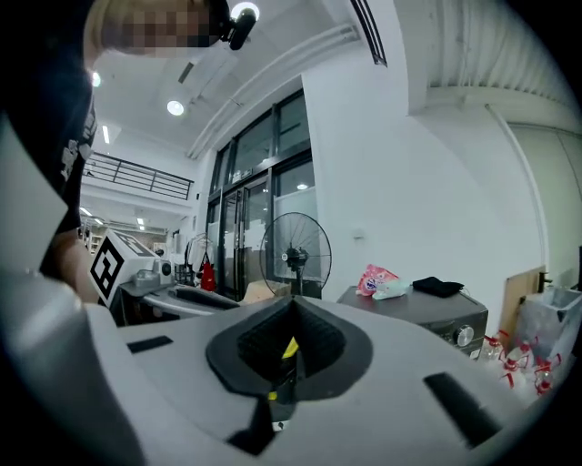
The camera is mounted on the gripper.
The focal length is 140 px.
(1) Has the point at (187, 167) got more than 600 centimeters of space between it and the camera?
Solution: No.
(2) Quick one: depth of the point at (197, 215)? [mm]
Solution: 3305 millimeters.
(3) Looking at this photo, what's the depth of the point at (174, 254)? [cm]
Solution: 314.1 centimeters.
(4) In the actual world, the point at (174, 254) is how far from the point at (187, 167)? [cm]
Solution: 310.7 centimeters.
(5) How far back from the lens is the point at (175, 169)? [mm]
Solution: 3661 millimeters.
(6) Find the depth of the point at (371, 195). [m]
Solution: 1.126 meters.
